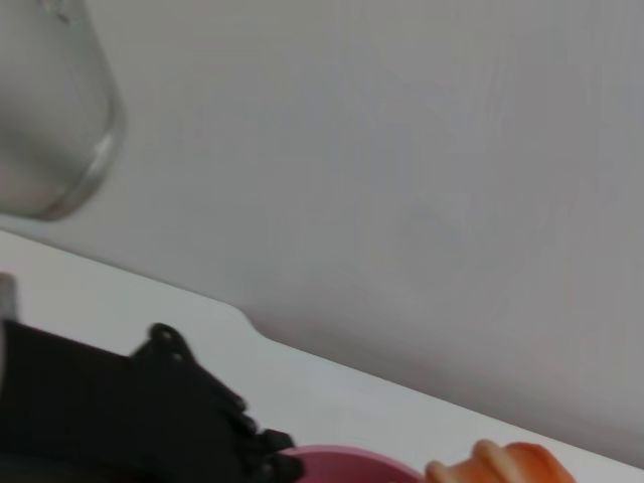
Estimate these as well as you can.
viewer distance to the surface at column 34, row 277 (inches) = 22.4
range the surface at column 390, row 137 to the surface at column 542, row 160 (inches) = 3.6
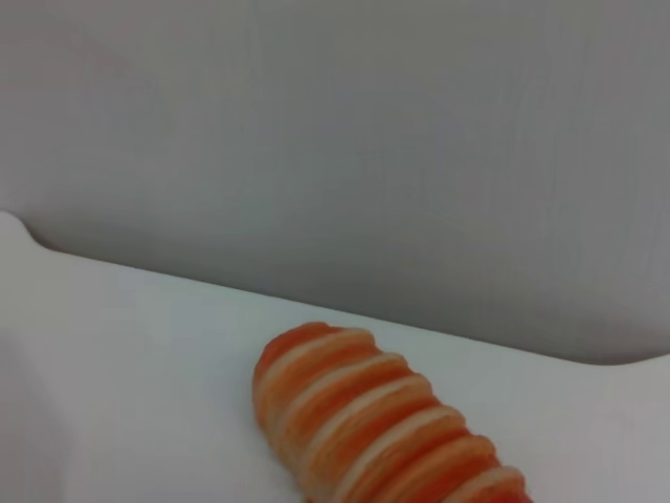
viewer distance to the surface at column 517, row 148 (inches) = 9.9
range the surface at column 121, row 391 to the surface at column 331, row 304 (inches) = 4.6
